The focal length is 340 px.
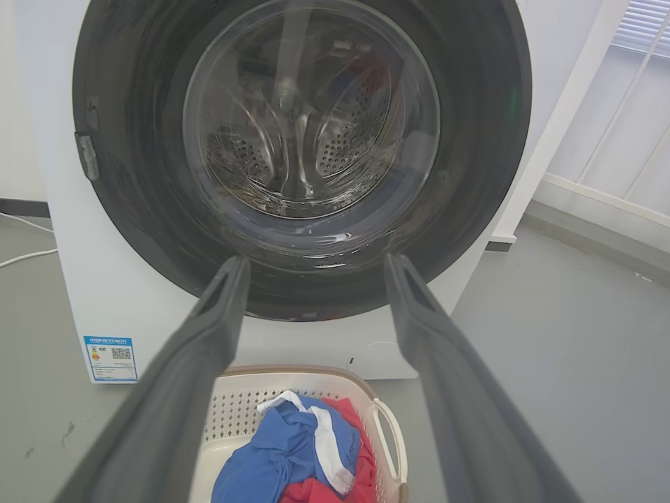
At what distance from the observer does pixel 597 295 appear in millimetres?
1212

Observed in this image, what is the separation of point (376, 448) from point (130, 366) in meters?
0.410

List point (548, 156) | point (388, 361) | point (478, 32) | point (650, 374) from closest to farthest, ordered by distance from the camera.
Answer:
point (478, 32), point (388, 361), point (650, 374), point (548, 156)

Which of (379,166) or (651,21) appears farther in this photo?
(651,21)

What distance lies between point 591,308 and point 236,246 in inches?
47.92

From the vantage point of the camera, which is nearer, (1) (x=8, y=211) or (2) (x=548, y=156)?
(1) (x=8, y=211)

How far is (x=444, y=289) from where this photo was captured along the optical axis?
1.888ft

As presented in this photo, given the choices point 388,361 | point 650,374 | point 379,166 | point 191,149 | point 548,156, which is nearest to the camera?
point 191,149

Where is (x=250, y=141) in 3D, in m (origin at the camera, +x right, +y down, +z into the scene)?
(-0.107, -0.138, 0.425)

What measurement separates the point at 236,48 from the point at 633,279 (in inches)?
66.82

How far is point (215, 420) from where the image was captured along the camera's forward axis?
1.757 ft

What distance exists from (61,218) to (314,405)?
42.5 centimetres

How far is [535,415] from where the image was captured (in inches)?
28.55

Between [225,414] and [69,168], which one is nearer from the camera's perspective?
[69,168]

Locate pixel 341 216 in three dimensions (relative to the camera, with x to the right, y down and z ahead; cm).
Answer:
(0.9, -5.2, 50.4)

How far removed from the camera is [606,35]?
0.962 m

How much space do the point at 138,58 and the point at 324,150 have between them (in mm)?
227

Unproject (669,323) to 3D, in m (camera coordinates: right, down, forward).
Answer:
(1.146, 0.246, 1.132)

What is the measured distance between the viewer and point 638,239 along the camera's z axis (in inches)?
62.77

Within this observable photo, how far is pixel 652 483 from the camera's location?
64.1 centimetres

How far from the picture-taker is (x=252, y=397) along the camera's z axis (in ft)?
1.767

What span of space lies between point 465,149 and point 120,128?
382 millimetres

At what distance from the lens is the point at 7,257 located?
0.817 meters
